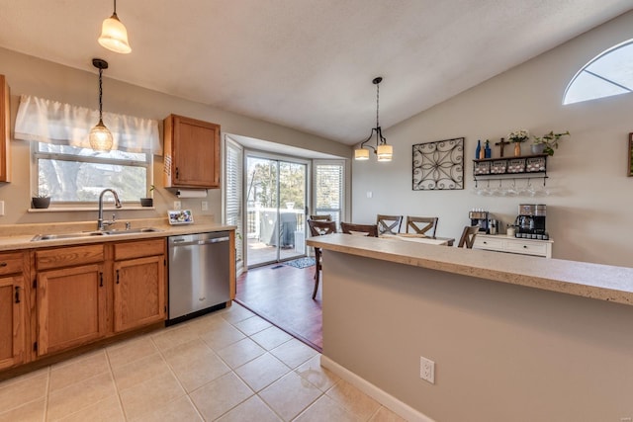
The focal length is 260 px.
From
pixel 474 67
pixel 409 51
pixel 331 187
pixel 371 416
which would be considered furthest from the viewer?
pixel 331 187

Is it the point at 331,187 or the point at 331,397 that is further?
the point at 331,187

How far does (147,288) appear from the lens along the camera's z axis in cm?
233

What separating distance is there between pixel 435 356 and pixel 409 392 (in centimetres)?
30

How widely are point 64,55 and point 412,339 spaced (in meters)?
3.51

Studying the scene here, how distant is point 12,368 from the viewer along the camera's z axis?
179cm

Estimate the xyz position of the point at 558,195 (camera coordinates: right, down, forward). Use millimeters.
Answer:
(3221, -211, 3426)

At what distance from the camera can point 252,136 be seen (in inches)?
148

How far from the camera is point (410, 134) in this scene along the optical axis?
4.68 meters

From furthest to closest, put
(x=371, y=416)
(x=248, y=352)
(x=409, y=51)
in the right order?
(x=409, y=51) > (x=248, y=352) > (x=371, y=416)

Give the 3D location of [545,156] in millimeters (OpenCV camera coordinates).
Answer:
(3041, -723, 3416)

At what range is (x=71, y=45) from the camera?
7.09 feet

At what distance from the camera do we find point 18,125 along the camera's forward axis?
2.11 meters

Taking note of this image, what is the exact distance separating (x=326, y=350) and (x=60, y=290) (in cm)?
204

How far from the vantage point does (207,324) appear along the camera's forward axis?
8.38 ft

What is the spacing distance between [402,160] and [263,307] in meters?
3.54

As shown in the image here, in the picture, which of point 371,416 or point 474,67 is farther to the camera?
point 474,67

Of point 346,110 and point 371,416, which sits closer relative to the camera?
point 371,416

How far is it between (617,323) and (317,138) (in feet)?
14.5

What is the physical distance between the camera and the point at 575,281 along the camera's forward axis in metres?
0.89

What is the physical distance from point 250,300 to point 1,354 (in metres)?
1.92

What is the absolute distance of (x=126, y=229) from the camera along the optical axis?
8.50ft

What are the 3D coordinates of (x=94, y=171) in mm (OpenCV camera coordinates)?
(-2221, -396, 2572)
